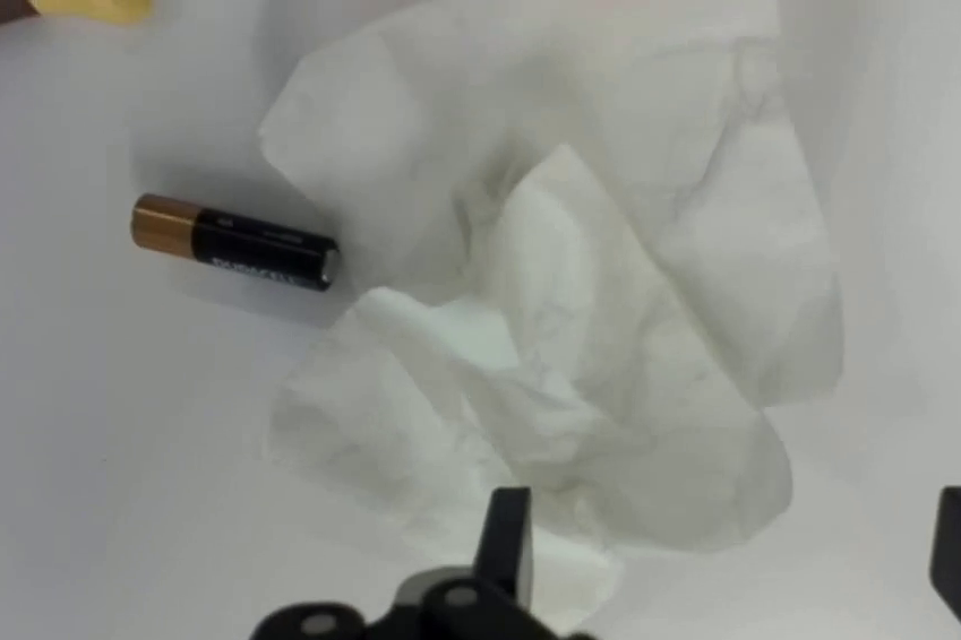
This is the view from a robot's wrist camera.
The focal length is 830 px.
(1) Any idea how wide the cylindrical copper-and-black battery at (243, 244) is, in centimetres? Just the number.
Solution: 1.3
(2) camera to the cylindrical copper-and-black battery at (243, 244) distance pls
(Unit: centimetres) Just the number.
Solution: 20.0
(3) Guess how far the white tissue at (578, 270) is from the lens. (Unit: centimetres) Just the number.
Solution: 18.2
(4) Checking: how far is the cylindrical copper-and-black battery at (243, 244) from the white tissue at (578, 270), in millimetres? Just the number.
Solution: 83
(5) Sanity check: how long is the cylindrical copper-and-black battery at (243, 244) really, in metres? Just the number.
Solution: 0.049
